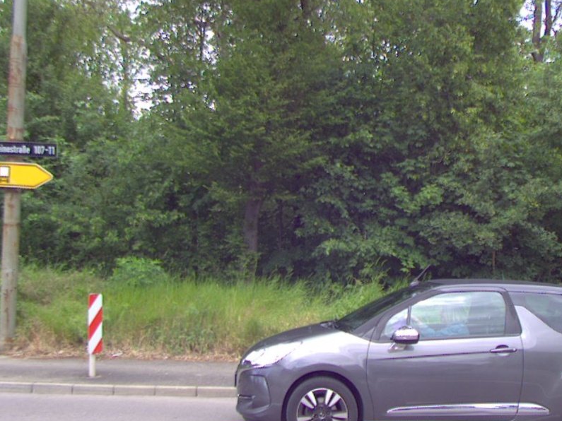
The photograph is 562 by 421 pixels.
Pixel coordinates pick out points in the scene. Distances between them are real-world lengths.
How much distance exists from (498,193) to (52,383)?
928cm

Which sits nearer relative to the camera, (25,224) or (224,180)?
(25,224)

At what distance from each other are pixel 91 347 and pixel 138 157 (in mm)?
7596

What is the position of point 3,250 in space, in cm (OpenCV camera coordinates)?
(-608, 86, 1572)

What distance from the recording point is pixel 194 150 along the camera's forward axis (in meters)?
13.7

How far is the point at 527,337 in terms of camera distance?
5.85 m

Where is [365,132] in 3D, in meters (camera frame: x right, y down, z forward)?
(1.70, -1.49, 14.26)

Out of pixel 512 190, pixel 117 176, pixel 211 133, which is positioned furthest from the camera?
pixel 117 176

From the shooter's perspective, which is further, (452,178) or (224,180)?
(224,180)

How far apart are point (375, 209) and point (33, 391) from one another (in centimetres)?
949

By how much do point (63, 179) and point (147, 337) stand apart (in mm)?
6482

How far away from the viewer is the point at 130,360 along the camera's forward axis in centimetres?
996

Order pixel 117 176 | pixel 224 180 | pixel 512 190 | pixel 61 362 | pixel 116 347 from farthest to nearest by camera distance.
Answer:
1. pixel 224 180
2. pixel 117 176
3. pixel 512 190
4. pixel 116 347
5. pixel 61 362

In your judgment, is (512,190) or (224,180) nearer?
(512,190)

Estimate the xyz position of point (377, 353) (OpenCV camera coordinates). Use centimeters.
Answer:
(83, 118, 591)

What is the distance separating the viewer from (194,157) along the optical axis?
13856mm

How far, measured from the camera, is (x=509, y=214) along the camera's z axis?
13.2m

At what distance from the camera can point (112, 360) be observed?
32.4 ft

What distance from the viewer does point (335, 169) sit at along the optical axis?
14.3 meters

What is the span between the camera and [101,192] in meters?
16.1

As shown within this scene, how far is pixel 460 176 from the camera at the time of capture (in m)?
14.0

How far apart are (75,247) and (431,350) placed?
1212 cm

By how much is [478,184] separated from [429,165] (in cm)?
138
